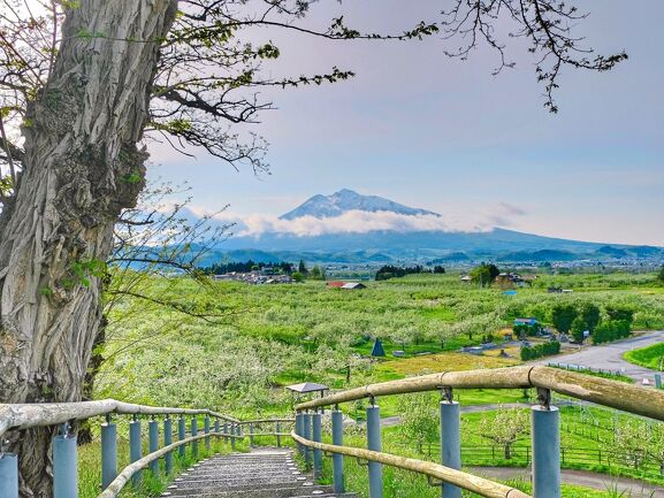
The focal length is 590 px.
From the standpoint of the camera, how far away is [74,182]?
3.34 meters

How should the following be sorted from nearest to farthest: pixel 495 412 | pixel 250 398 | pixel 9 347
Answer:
pixel 9 347 < pixel 250 398 < pixel 495 412

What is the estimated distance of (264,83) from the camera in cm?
610

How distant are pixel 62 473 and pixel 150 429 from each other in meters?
3.19

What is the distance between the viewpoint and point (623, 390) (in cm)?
139

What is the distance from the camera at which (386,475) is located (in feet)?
14.2

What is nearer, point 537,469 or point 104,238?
point 537,469

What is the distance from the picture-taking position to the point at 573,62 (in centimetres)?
487

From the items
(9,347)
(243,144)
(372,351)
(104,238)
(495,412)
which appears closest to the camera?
(9,347)

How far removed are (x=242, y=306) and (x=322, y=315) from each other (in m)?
65.2

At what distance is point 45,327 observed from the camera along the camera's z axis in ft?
10.7

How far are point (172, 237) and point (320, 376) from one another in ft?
135

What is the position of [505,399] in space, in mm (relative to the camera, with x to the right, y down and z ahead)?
(17155, 14901, 58243)

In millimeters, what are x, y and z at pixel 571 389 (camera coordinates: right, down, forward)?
(608, 357, 1501)

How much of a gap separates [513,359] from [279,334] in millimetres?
32411

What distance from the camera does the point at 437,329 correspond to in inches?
3127

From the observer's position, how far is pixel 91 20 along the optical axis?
11.9 ft

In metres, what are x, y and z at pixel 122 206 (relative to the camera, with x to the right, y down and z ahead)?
(-1.34, -0.27, 3.73)

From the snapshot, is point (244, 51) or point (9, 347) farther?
point (244, 51)

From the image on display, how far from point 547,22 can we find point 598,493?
3762 mm

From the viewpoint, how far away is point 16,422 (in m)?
1.81

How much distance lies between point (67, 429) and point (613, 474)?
2.53 metres

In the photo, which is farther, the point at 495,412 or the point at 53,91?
the point at 495,412
